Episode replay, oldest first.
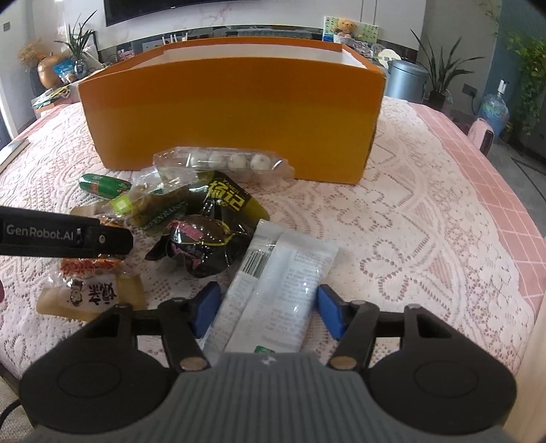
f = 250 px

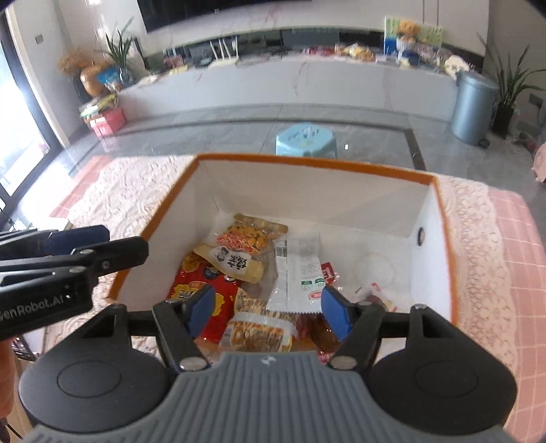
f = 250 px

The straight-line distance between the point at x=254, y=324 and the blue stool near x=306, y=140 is 85.4 cm.
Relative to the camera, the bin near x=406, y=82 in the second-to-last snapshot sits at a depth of 117.3 cm.
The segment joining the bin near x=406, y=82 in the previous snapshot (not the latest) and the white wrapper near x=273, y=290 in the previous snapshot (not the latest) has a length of 161.1 cm.
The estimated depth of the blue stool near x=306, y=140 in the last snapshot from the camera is 94.6 cm.
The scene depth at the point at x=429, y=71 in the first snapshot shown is 140.8 cm.
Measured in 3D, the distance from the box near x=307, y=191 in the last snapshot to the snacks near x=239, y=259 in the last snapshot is 11.7 cm.
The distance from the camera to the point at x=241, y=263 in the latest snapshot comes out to 30.3 cm.
